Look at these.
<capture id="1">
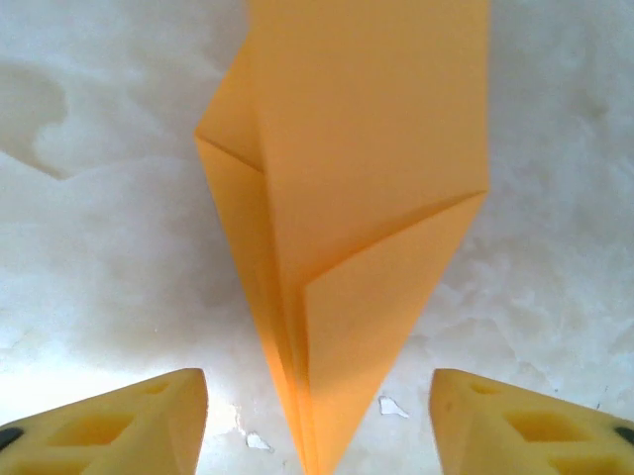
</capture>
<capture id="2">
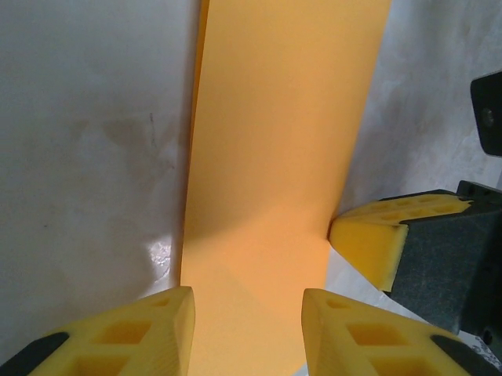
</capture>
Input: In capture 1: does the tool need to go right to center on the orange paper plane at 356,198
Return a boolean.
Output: True
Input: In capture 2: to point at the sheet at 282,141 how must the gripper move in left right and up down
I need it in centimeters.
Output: 1.3cm right, 3.6cm up
